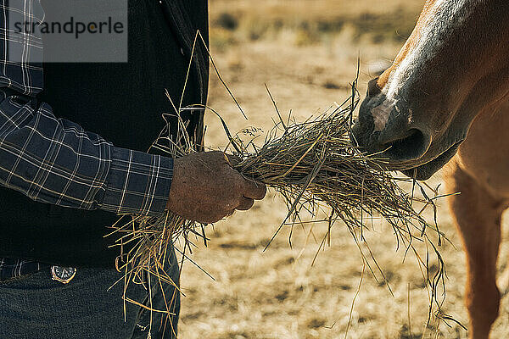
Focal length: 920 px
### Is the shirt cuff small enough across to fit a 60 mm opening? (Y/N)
N

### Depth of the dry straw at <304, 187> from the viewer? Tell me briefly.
1055 mm, roughly.

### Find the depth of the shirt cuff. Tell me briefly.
Estimated at 994 mm.

